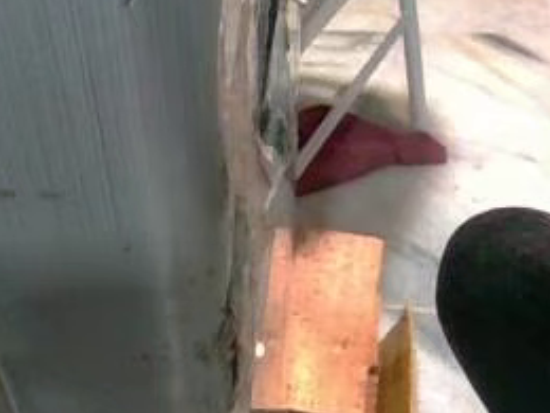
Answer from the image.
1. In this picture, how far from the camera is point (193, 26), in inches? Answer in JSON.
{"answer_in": 2.8}
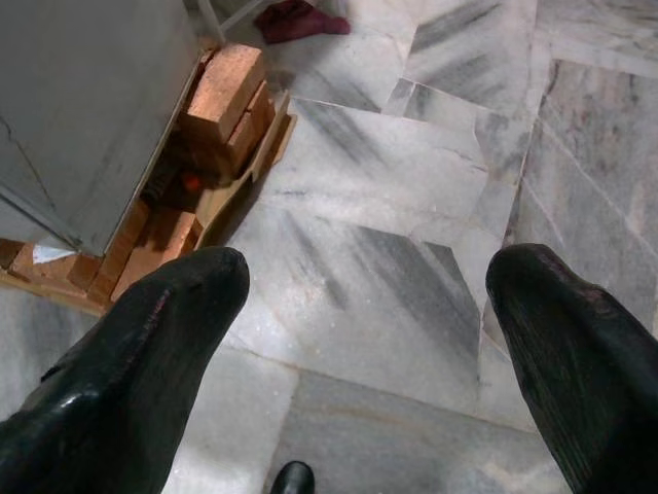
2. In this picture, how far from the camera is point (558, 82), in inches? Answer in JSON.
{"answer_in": 39.4}
